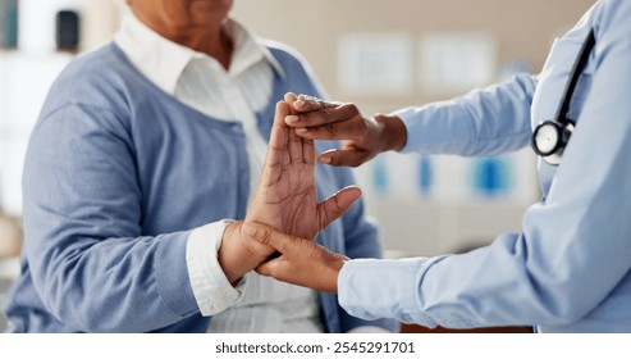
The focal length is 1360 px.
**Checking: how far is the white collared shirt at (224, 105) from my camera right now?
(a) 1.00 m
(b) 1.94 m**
b

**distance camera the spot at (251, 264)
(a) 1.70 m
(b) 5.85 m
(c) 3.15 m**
a

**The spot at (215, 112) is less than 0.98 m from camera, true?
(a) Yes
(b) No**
b

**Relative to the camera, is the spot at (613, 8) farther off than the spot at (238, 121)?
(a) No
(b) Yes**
a

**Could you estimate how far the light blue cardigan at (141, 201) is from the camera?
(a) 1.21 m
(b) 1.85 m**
b

